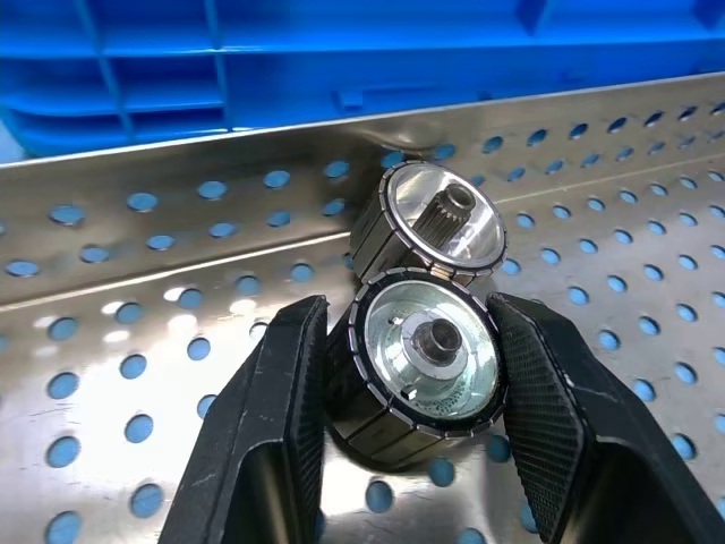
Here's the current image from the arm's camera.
**Question:** I want to know how far the spot at (x=523, y=228) is from the camera. (in centimetres)
**Answer:** 14.3

**Question:** How much is the distance from the spot at (x=466, y=435) to the metal roller @ (x=426, y=367), in centimetres?
**Answer:** 1.4

**Question:** Please report the distance between the lens and the metal roller @ (x=426, y=367). (in centimetres)
**Answer:** 8.2

**Question:** Which of these two is further from the camera: the spot at (x=466, y=435), the spot at (x=613, y=93)?
**Answer:** spot at (x=613, y=93)

**Question:** Tell me: the spot at (x=638, y=134) or the spot at (x=247, y=375), which is nearer the camera?
**Answer:** spot at (x=247, y=375)

